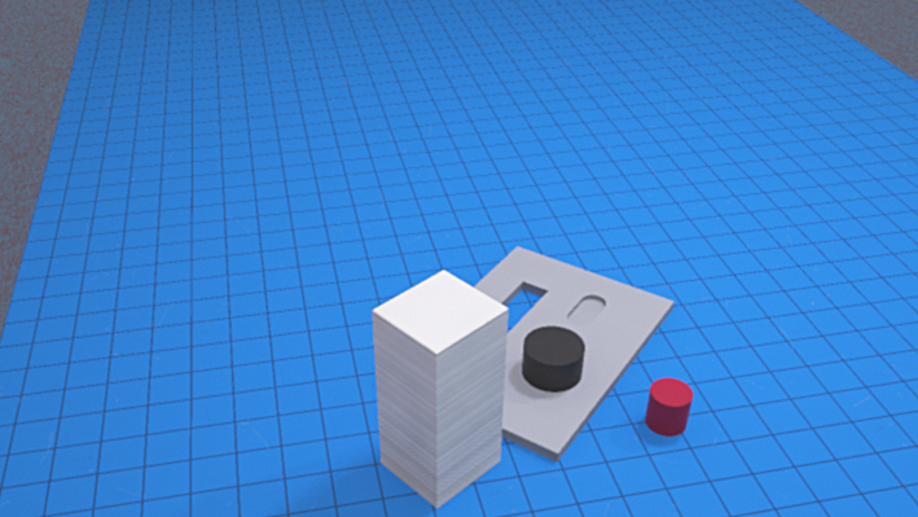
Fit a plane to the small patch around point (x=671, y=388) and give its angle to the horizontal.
0°.
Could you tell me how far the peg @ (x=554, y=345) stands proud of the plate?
3 centimeters.
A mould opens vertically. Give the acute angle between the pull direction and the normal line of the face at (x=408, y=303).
0°.
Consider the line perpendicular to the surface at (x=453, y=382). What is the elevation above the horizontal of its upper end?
0°.
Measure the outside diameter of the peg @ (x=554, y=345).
5 centimeters.
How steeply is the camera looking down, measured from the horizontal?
34°.
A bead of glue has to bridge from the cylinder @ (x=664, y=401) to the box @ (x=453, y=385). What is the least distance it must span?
12 centimeters.
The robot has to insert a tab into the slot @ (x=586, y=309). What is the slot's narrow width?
2 centimeters.
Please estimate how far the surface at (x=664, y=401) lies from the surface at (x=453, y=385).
19 centimeters.
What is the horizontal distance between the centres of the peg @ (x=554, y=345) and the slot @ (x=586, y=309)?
9 centimeters.
